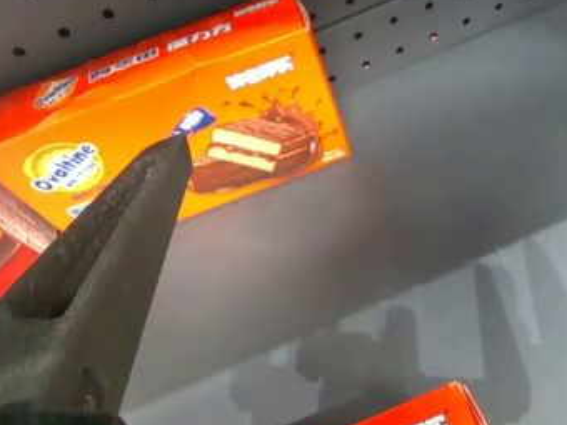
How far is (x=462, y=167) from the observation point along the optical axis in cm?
31.9

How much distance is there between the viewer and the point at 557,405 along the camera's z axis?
0.769 feet

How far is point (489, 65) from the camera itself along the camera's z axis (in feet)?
1.17

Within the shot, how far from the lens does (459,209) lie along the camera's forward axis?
1.000 ft

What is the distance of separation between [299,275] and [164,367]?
8.5 centimetres

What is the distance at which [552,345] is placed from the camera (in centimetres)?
24.9

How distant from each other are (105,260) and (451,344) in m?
0.21

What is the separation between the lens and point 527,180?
0.988ft

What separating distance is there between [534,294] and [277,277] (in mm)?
138

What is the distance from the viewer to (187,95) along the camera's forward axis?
0.951 ft

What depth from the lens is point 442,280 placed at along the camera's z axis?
0.28 meters

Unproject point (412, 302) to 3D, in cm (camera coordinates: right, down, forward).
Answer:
(6.7, 4.7, 28.3)

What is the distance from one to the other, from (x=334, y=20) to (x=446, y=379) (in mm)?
218

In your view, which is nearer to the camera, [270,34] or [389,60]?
[270,34]

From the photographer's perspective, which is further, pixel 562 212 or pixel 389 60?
pixel 389 60

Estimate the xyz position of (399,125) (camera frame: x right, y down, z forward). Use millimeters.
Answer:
(75, -56, 351)

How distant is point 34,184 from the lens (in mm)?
306

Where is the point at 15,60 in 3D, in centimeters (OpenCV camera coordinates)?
(-13.8, -7.9, 30.5)

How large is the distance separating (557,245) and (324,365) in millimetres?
136

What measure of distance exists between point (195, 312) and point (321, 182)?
10.6 centimetres

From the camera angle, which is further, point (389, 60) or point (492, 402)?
point (389, 60)
